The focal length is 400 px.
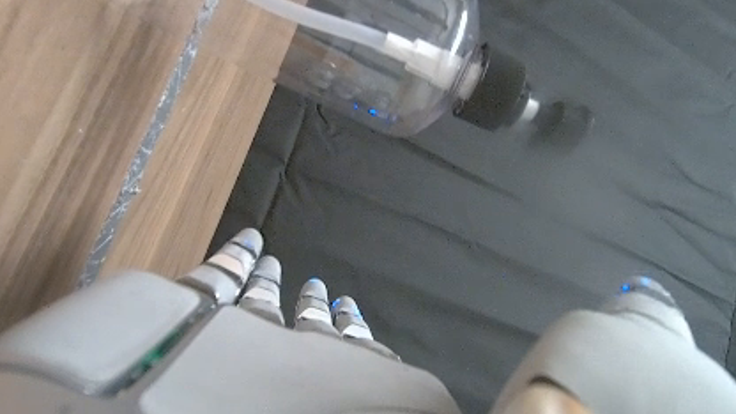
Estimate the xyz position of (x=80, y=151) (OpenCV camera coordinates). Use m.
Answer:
(-0.126, -0.022, 0.174)

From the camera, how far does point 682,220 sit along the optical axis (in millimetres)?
692

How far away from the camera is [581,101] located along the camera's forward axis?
0.677 metres

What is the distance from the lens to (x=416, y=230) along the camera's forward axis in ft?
1.813

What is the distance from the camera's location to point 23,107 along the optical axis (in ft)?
0.448

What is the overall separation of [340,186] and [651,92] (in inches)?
23.15

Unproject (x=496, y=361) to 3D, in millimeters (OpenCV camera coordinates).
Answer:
(182, 204, 551)

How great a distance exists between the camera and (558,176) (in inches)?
25.22

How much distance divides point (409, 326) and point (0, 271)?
443 millimetres

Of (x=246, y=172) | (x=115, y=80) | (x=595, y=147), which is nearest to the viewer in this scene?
(x=115, y=80)

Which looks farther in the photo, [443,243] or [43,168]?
[443,243]

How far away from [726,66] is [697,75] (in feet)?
0.243

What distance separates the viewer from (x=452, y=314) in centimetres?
54.6

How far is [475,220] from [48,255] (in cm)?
50.7

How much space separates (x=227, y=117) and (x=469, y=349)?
1.360 feet

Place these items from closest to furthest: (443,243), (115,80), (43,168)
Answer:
(43,168) < (115,80) < (443,243)

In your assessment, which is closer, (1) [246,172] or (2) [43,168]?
(2) [43,168]

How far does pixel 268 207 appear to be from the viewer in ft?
1.635

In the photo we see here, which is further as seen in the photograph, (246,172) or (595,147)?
(595,147)

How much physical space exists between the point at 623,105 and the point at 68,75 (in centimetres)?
78.7

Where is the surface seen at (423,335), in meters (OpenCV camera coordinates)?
(0.076, 0.162, 0.528)

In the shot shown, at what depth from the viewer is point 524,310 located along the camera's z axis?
0.578 metres

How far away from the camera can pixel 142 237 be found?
10.70 inches
